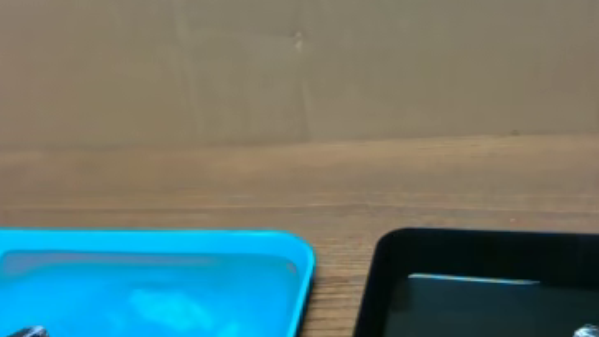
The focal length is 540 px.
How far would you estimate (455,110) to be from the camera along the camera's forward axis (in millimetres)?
594

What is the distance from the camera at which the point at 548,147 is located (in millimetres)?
553

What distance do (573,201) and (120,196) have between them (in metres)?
0.453

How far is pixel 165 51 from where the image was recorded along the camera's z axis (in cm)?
64.6

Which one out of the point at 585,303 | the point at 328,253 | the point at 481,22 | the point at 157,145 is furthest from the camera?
the point at 157,145

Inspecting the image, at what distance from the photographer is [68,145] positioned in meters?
0.743

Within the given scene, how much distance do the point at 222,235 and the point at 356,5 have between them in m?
0.287

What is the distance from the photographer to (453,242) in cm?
36.9

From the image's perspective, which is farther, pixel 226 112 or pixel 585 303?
pixel 226 112

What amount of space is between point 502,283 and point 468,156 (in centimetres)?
21.5

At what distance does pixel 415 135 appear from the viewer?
2.025 feet

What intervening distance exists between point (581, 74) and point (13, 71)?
2.273ft

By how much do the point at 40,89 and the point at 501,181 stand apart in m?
0.588

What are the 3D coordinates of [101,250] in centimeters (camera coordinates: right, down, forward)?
(-17.8, 7.4, 48.3)

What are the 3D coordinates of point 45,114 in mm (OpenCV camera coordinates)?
(-346, -74, 729)

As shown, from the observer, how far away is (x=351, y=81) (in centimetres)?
60.7

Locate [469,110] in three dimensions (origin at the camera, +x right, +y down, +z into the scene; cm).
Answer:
(19.0, -6.4, 59.0)

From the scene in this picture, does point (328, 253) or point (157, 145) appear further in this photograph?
point (157, 145)

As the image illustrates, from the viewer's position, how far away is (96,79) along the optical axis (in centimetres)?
68.6

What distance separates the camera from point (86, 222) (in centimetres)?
54.6

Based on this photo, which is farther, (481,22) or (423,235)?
(481,22)

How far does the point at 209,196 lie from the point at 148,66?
205 mm

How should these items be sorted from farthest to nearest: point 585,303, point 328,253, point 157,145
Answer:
1. point 157,145
2. point 328,253
3. point 585,303
